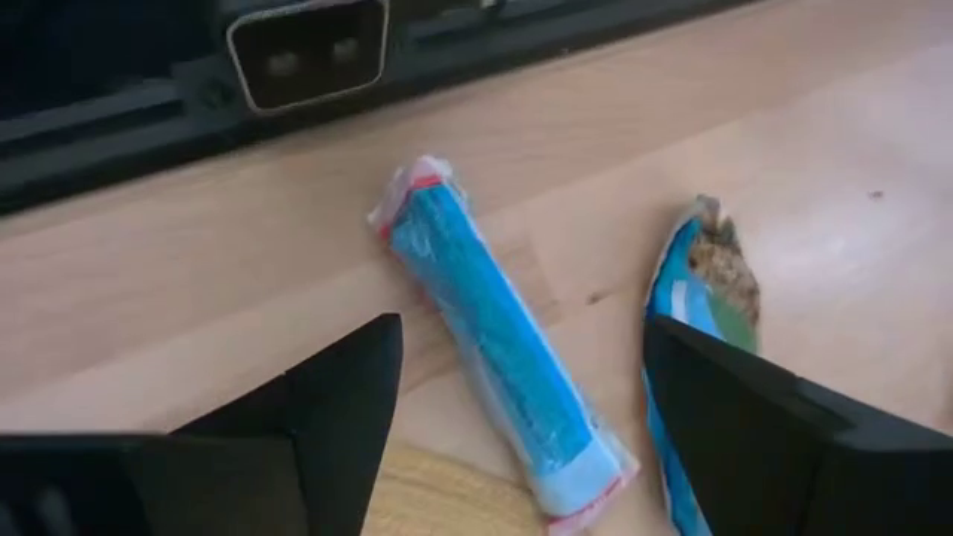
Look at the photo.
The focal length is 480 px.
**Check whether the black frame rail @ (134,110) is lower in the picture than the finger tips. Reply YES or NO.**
NO

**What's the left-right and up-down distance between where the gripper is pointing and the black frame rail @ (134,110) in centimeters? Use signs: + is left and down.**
[11.4, -4.9]

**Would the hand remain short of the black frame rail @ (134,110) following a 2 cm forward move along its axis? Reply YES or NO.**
YES

